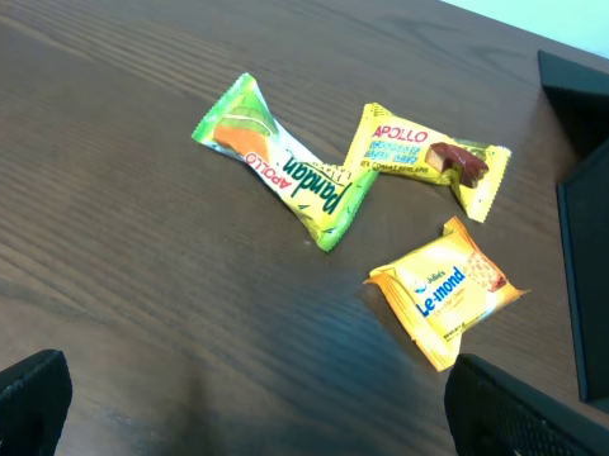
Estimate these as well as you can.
To tow the yellow packet at (445, 286) toward the nearer side edge of the picture, do you pull it right?
=> yes
Taking error as where the robot ended minus where it should be, in image x increasing rightward: if it should be at the yellow packet at (445, 286) but ended at the green packet at (321, 189), is the error negative or positive?
=> negative
